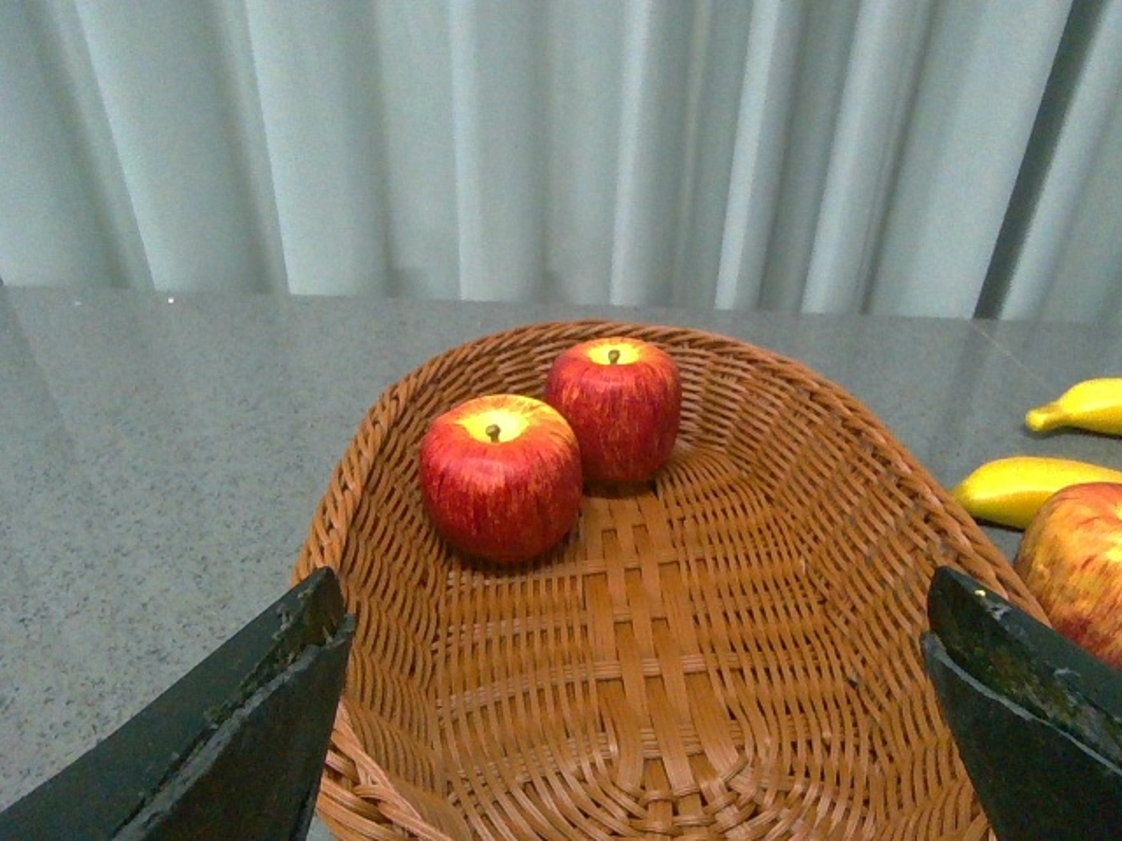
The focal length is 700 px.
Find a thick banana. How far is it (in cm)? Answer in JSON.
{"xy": [1003, 491], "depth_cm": 35.3}
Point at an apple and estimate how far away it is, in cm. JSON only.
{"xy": [500, 456], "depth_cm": 28.0}
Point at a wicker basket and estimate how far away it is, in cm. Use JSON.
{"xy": [703, 673], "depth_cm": 26.0}
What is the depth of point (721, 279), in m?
0.647
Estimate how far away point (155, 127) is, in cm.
59.8
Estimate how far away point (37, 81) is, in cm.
60.0
